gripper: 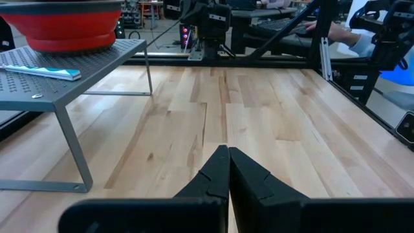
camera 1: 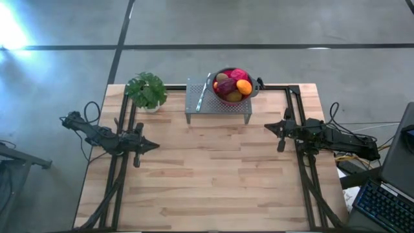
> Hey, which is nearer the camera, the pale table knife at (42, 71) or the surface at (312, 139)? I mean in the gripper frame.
pale table knife at (42, 71)
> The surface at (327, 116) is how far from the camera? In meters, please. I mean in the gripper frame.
0.368
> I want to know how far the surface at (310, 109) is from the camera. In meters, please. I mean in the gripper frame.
0.390
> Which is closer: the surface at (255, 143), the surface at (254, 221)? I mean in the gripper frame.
surface at (254, 221)
